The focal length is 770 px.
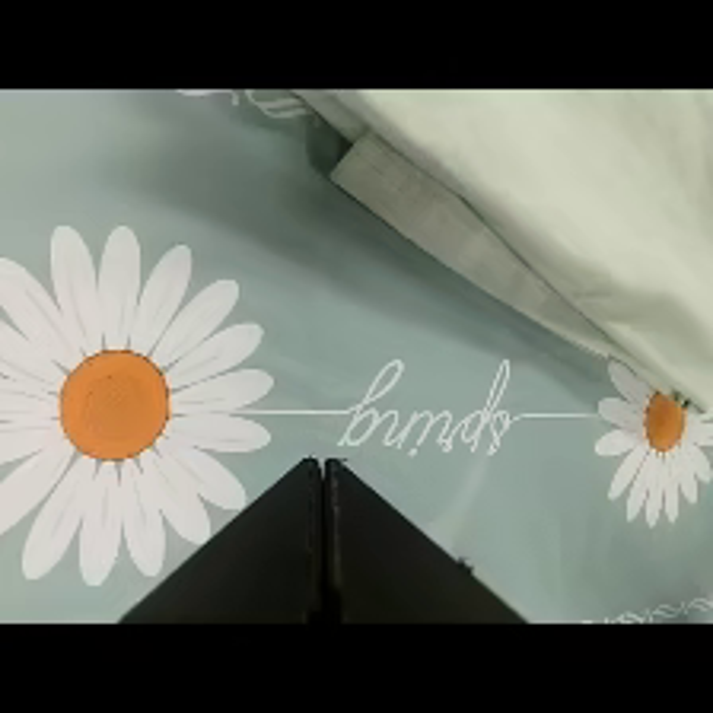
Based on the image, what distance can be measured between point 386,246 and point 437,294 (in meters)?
0.03

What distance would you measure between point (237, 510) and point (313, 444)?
4.1cm

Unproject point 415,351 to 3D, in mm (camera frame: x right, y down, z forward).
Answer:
(36, -7, 332)

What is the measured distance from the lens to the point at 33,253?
246 mm

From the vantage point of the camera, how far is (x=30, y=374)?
0.813 ft

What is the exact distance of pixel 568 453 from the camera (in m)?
0.39

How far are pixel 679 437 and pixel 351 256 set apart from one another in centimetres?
25.1

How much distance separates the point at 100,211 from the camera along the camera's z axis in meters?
0.26

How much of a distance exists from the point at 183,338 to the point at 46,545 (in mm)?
84

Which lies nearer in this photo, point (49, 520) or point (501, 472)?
point (49, 520)

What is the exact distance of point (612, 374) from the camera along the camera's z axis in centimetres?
40.6

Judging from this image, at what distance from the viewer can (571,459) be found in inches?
15.47

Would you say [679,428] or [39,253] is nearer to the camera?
[39,253]

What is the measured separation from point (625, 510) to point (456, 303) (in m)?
0.17

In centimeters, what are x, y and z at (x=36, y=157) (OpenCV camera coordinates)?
(-9.5, -6.8, 24.5)

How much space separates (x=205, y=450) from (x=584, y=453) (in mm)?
213

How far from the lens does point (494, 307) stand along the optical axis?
356mm

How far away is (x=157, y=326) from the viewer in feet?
0.89

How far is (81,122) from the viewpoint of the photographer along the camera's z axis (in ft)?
0.82

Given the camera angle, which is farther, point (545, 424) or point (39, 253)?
point (545, 424)

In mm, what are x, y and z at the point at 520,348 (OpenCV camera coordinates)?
(90, -10, 367)
